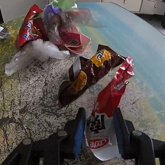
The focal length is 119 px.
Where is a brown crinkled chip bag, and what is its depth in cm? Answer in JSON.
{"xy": [86, 73], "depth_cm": 13.2}
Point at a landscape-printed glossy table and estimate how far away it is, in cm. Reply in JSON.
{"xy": [149, 58], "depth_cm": 20.7}
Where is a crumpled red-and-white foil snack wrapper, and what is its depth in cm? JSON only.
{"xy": [111, 104], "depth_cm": 11.0}
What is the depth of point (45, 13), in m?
0.169
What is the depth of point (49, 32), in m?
0.172
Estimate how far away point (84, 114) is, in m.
0.105
